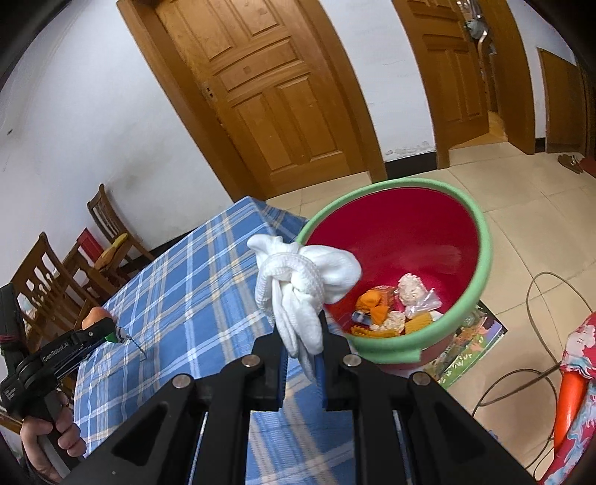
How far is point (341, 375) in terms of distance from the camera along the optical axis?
0.240 ft

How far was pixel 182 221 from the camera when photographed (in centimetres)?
159.3

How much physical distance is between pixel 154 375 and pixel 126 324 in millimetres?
185

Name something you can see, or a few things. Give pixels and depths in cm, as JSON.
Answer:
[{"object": "red bucket", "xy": [484, 238], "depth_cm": 16.7}]

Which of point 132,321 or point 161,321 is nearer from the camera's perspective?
point 161,321

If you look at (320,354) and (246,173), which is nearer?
(320,354)

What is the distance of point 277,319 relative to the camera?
0.334 ft

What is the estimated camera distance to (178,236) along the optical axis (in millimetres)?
1703

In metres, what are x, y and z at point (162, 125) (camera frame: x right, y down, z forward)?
(-0.839, -0.824, 1.045)

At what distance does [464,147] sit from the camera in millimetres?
1208

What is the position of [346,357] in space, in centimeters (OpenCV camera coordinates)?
(1.8, 3.6, 7.8)

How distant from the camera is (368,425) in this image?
0.05 metres

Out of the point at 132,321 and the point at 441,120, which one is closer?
the point at 132,321

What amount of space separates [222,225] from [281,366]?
0.37m

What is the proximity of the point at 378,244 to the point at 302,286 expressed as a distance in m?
0.32

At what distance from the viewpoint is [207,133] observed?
1149mm

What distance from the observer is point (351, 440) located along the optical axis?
4.41 inches

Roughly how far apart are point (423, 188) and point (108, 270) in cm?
186.7
